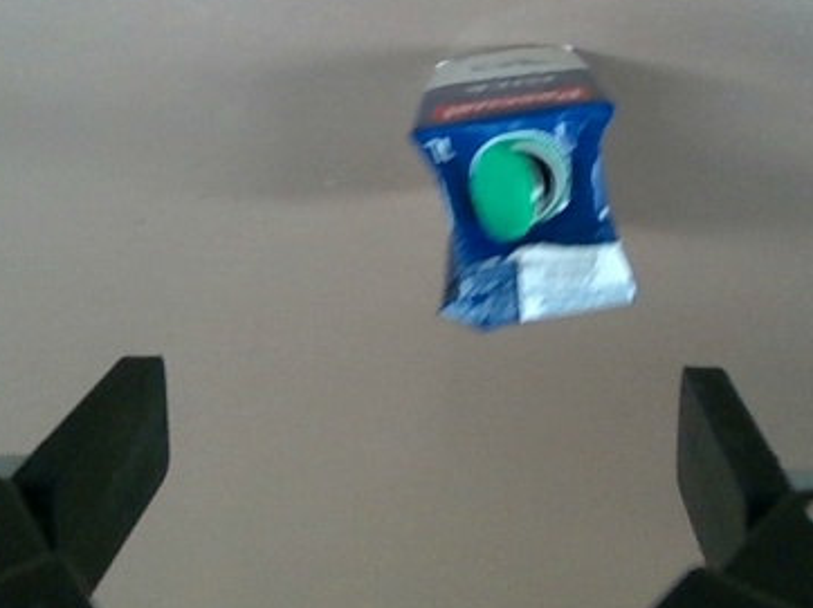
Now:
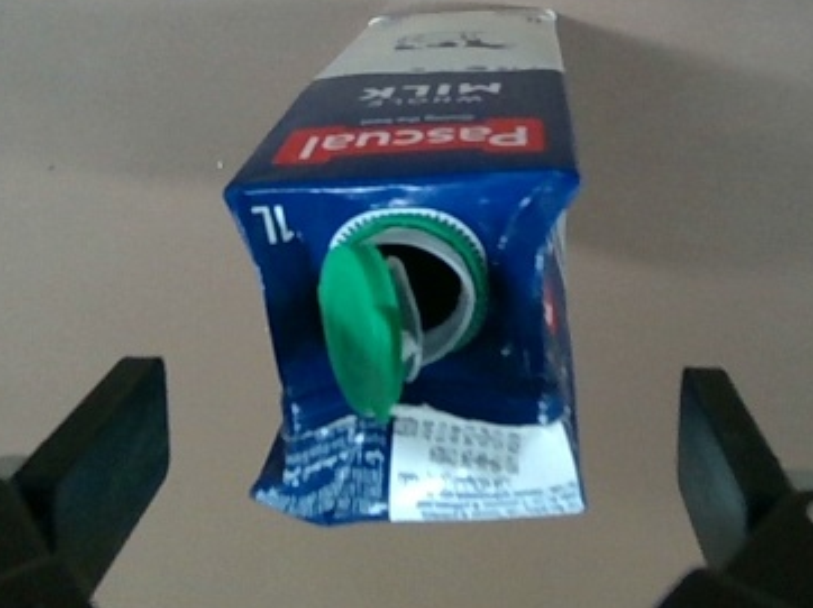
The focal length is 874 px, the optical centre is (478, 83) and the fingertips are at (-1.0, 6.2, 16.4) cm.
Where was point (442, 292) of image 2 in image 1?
[543, 176]
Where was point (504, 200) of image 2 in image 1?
[573, 123]
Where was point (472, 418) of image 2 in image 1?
[568, 245]
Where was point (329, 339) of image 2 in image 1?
[478, 212]
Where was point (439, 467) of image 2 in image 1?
[549, 283]
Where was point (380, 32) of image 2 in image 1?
[453, 66]
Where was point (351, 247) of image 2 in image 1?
[496, 150]
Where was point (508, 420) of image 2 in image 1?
[587, 249]
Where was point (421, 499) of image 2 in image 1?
[539, 304]
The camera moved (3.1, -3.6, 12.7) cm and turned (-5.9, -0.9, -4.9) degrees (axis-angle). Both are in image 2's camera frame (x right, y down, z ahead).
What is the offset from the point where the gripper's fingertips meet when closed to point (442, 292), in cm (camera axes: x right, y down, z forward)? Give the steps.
Match in image 1: (543, 176)
Lens distortion: small
With the camera's turn undone = (543, 176) rotated by (5.9, 0.9, 4.9) degrees = (552, 92)
Parallax in y = 92 - 292 = -200 px
Pixels from centre = 92 - 83 = 9 px
Depth = (focal length * move down - pixels from centre * move ahead) / parallax = (874 * (-3.6) - 9 * 12.7) / (-200) = (-3146.4 - 114.3) / (-200) = -3260.7 / (-200) = 16.3 cm
Right of the camera = (x - centre x) * depth / focal length = (442 - 478) * 16.3 / 874 = -0.7 cm
Down from the camera = (y - centre y) * depth / focal length = (292 - 83) * 16.3 / 874 = 3.9 cm
From the fingertips = (right, down, depth) - fingertips = (-0.7, 3.9, 16.3) - (-1.0, 6.2, 16.4) = (0.3, -2.3, -0.1) cm
Would closing now pinch that exact spot? no
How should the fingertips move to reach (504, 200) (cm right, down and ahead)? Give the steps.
Match in image 1: (573, 123)
Lens distortion: small
With the camera's turn undone = (573, 123) rotated by (5.9, 0.9, 4.9) degrees = (587, 42)
Parallax in y = 42 - 200 = -158 px
Pixels from centre = 42 - 83 = -41 px
Depth = (focal length * move down - pixels from centre * move ahead) / parallax = (874 * (-3.6) - (-41) * 12.7) / (-158) = (-3146.4 - (-520.7)) / (-158) = -2625.7 / (-158) = 16.6 cm
Right of the camera = (x - centre x) * depth / focal length = (504 - 478) * 16.6 / 874 = 0.5 cm
Down from the camera = (y - centre y) * depth / focal length = (200 - 83) * 16.6 / 874 = 2.2 cm
From the fingertips = (right, down, depth) - fingertips = (0.5, 2.2, 16.6) - (-1.0, 6.2, 16.4) = (1.5, -4.0, 0.2) cm
Would closing now pinch that exact spot? no
